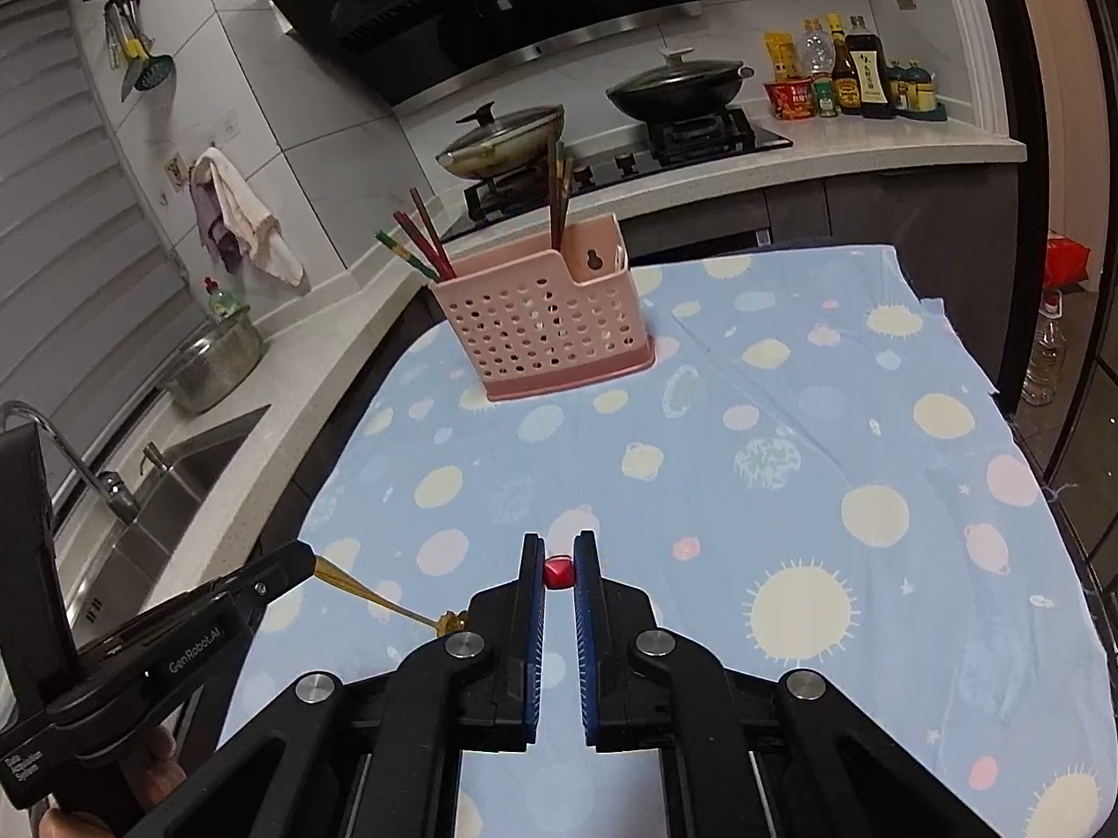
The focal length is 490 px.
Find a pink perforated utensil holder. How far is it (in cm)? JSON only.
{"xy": [542, 319], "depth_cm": 44.8}
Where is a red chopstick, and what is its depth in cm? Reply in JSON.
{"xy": [433, 256], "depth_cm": 46.7}
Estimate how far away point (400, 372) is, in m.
0.677
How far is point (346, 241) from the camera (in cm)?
91.3
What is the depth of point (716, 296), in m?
0.525
